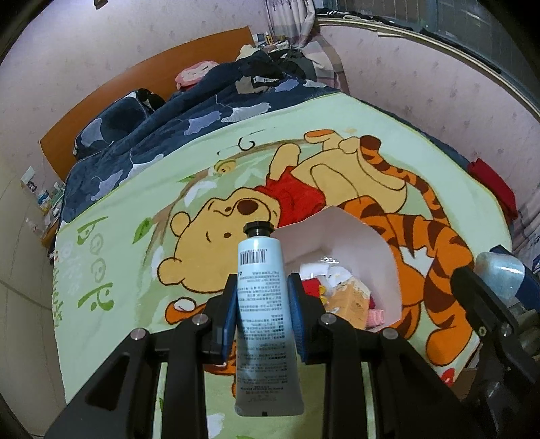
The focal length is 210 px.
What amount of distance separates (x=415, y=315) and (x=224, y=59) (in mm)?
1897

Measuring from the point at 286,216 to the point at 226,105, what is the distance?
85.8 centimetres

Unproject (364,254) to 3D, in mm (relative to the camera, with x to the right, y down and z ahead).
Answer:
(158, 44, 299)

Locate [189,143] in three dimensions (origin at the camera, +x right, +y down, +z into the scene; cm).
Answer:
(-31.3, -34.4, 78.0)

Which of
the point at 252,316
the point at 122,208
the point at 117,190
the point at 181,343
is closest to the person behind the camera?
the point at 181,343

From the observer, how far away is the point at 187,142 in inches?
31.51

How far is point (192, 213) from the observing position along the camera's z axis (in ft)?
1.855

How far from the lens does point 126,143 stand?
953 mm

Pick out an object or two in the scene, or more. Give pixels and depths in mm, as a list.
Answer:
- green cartoon blanket (135, 270): 496 mm
- orange packet (348, 306): 252 mm
- pale blue tube (263, 317): 94 mm
- dark blue duvet (189, 111): 1012 mm
- white open box (358, 236): 296 mm

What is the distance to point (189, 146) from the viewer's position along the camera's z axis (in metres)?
0.767

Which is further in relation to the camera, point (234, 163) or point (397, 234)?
point (234, 163)

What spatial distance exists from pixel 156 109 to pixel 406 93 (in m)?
1.582

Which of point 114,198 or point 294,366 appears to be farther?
point 114,198

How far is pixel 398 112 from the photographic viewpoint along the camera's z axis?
3.432 feet

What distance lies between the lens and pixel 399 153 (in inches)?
23.36

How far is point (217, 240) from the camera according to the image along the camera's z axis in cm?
50.3

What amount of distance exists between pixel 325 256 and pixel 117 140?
150.4 cm

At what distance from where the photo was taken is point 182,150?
0.763m
